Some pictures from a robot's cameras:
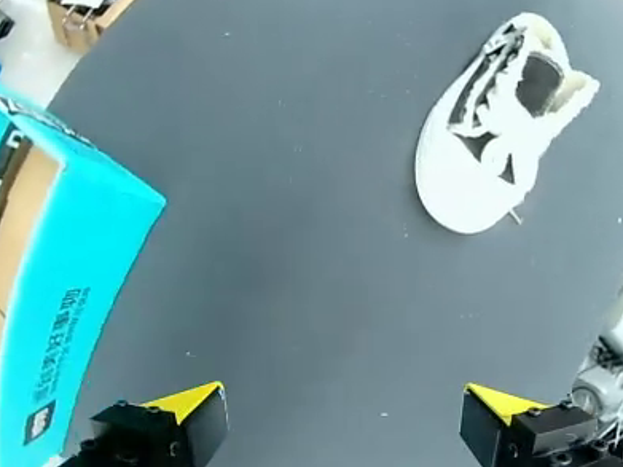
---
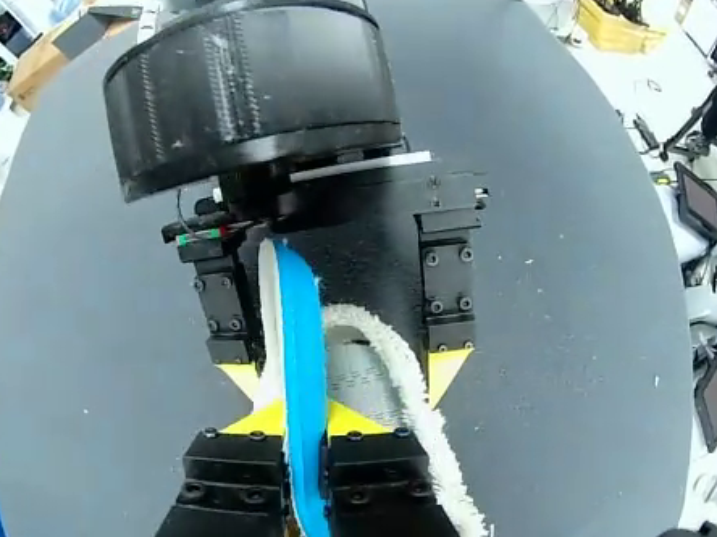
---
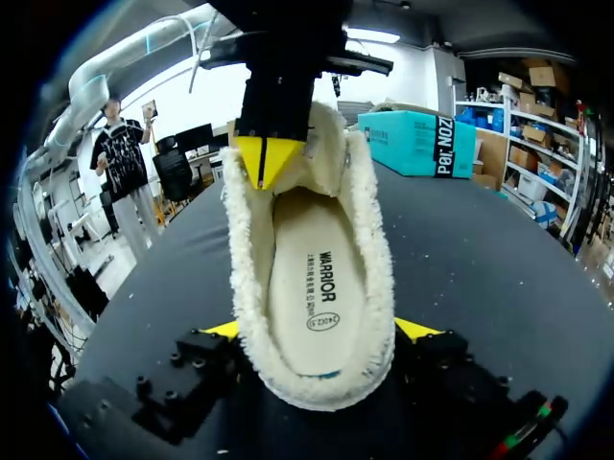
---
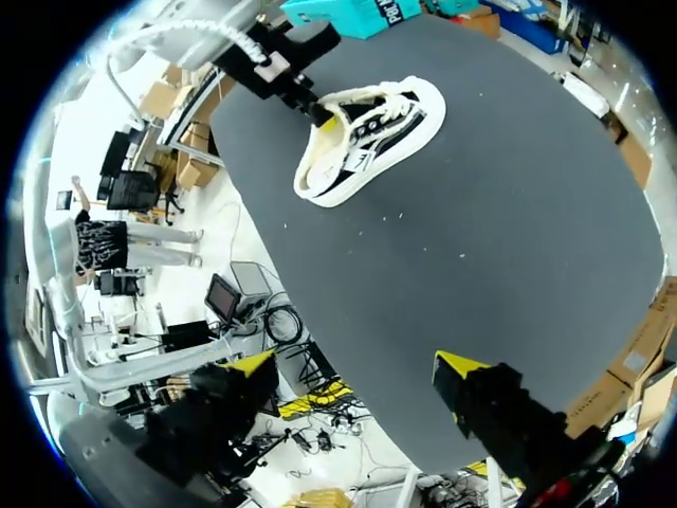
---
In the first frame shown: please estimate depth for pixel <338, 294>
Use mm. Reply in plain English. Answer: Pixel <338, 294> lies at roughly 280 mm from the camera.
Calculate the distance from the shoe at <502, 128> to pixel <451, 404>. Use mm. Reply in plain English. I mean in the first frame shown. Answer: The actual distance between the shoe at <502, 128> and pixel <451, 404> is close to 254 mm.
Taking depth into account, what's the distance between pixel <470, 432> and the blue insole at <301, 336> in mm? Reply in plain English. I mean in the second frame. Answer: The segment joining pixel <470, 432> and the blue insole at <301, 336> has a length of 123 mm.
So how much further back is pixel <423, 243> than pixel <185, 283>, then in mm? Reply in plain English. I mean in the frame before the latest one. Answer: From the camera, pixel <423, 243> is more distant than pixel <185, 283> by 26 mm.
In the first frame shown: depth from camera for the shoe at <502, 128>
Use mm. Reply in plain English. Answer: From where the picture was taken, the shoe at <502, 128> is about 219 mm away.
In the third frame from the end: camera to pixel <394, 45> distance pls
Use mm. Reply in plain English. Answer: The depth of pixel <394, 45> is 241 mm.
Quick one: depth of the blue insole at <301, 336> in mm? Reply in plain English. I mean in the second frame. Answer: The estimated depth of the blue insole at <301, 336> from the camera is 94 mm.
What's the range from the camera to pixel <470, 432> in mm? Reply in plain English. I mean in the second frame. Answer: Pixel <470, 432> sits 161 mm from the camera.
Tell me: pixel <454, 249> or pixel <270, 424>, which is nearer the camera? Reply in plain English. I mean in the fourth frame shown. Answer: In the depth comparison of pixel <454, 249> and pixel <270, 424>, the closer one is pixel <454, 249>.
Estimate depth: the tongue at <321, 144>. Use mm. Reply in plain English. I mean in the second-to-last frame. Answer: Measured from the camera, the tongue at <321, 144> is 124 mm away.
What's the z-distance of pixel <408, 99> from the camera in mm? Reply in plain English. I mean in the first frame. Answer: The distance between the lens and pixel <408, 99> is 288 mm.
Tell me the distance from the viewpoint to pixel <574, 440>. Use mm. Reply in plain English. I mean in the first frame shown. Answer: Measured from the camera, pixel <574, 440> is 52 mm away.
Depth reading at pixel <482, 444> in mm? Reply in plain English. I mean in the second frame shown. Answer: The depth of pixel <482, 444> is 159 mm.
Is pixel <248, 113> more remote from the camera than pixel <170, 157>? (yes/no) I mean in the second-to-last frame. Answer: no
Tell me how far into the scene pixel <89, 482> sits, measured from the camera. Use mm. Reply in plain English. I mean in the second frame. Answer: From the lens, pixel <89, 482> is about 155 mm away.
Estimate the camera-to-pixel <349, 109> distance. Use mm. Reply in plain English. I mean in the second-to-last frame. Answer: Looking through the camera, pixel <349, 109> is about 2525 mm away.
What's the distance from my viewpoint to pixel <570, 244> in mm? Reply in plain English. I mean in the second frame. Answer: Pixel <570, 244> sits 186 mm from the camera.
